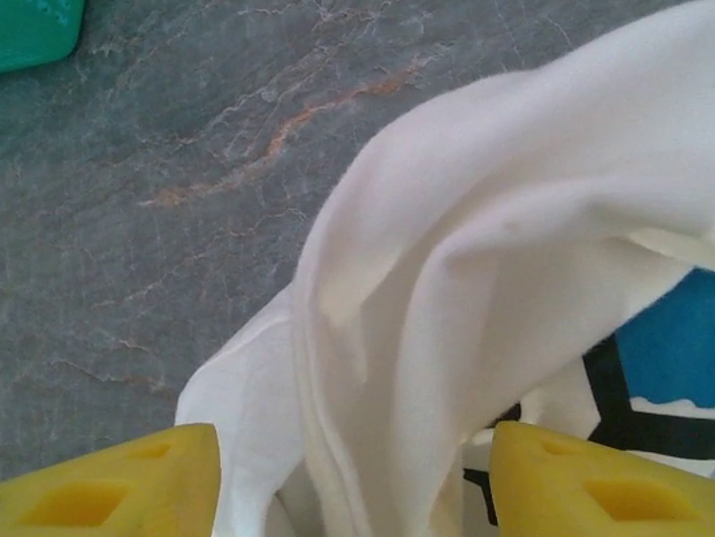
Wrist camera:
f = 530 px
[INFO] the surface at (293,240) → the surface at (20,140) length: 25.3 centimetres
[INFO] the surface at (547,121) depth value: 9.5 centimetres
[INFO] camera-to-surface at (20,140) distance: 36.6 centimetres
[INFO] depth at the surface at (624,220): 8.9 centimetres
[INFO] distance from camera to the surface at (418,76): 22.6 centimetres
